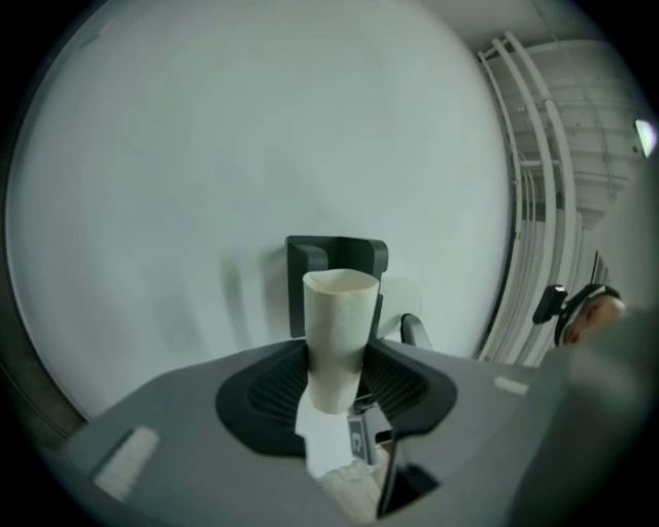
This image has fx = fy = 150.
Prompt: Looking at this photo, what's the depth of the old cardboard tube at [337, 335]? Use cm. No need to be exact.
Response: 8 cm

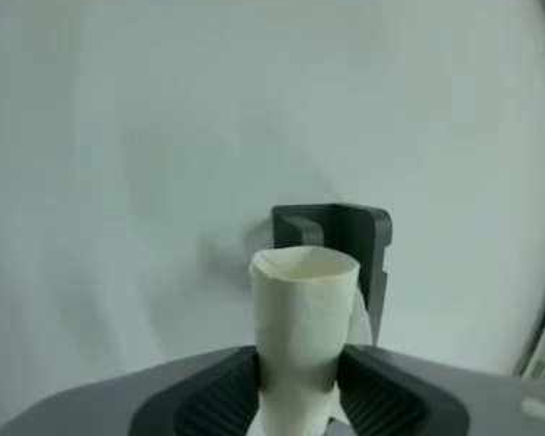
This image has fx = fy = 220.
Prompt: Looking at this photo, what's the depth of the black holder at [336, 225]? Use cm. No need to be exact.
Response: 26 cm

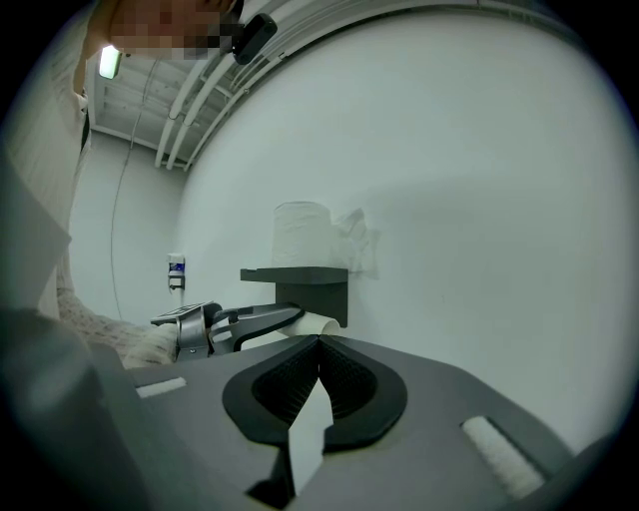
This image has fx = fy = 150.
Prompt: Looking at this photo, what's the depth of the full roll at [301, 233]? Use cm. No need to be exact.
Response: 19 cm

